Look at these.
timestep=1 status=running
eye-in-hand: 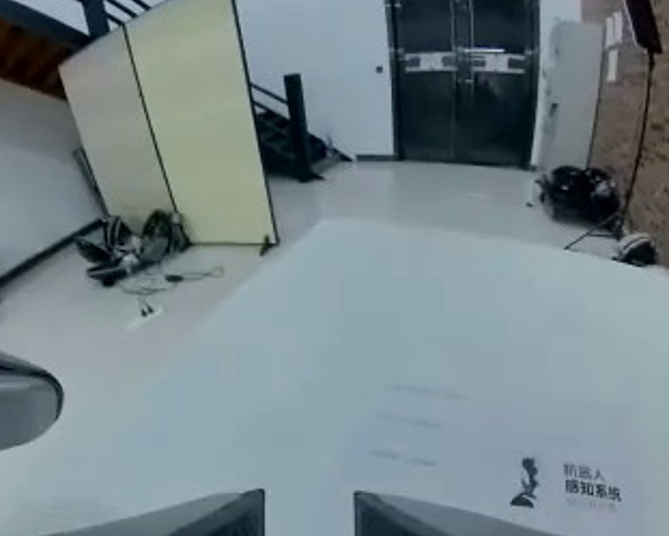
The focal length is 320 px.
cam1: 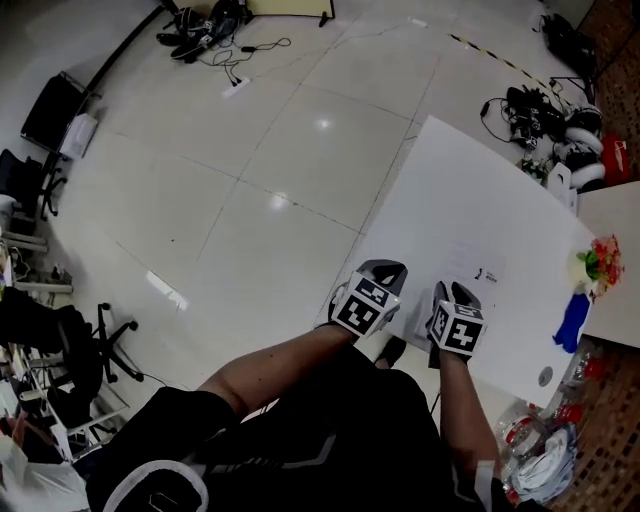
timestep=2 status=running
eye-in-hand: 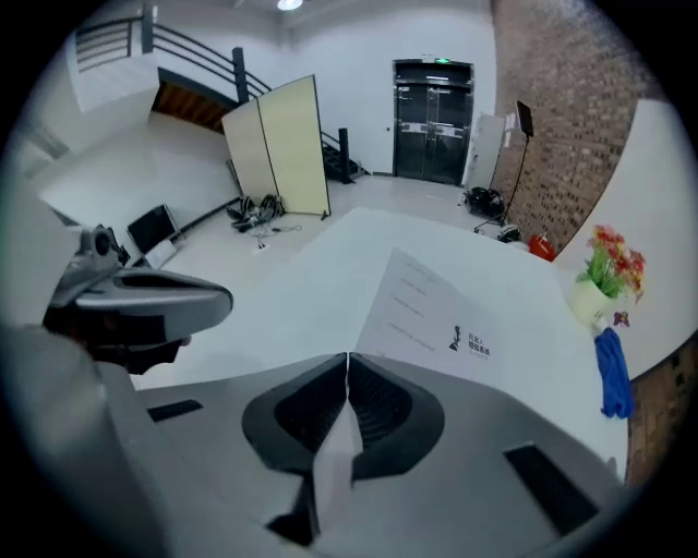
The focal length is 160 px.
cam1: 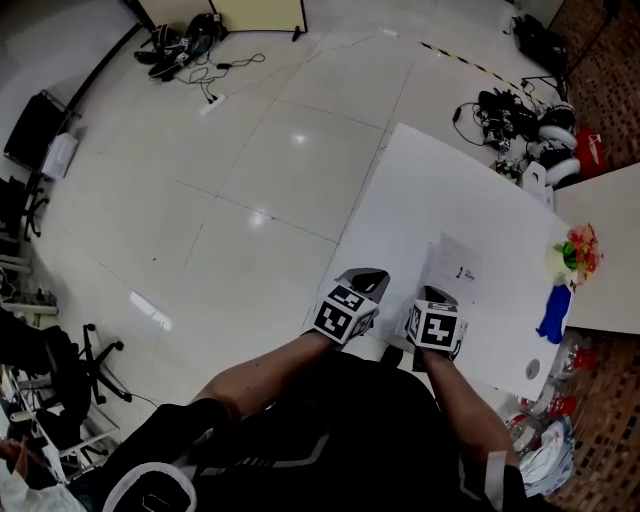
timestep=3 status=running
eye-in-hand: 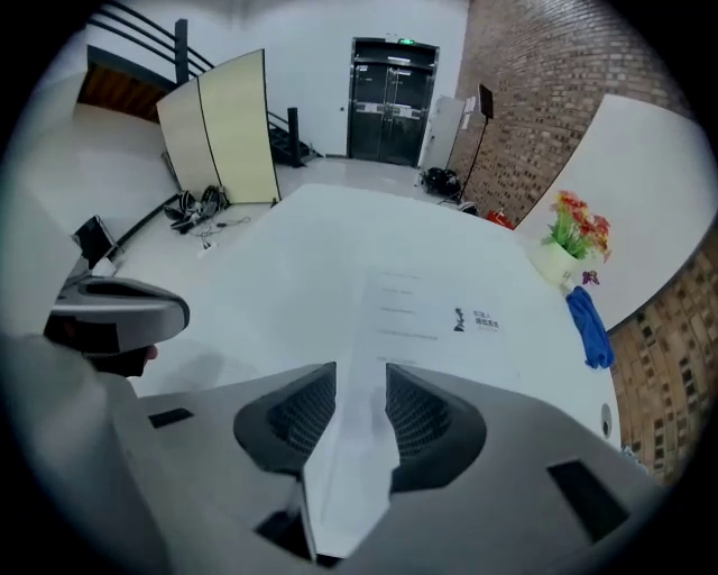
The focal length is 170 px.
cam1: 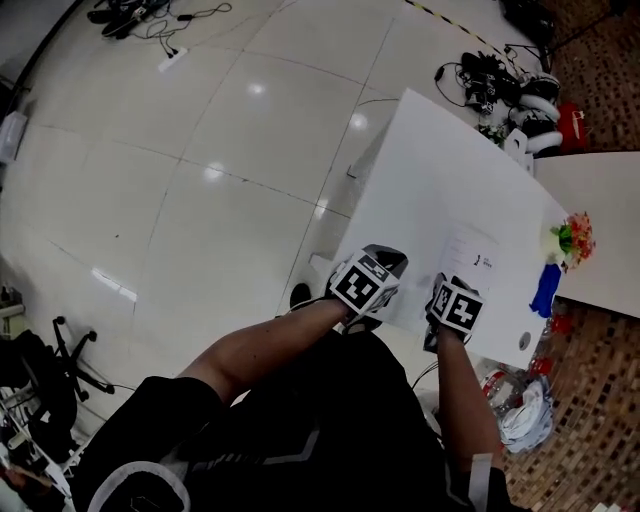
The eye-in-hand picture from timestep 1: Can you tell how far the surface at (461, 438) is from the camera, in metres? 0.18 m.
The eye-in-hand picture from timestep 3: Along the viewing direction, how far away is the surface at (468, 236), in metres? 0.32 m.
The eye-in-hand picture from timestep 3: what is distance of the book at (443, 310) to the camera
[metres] 0.19 m.
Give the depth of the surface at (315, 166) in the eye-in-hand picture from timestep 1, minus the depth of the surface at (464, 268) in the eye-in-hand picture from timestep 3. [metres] 4.32 m.
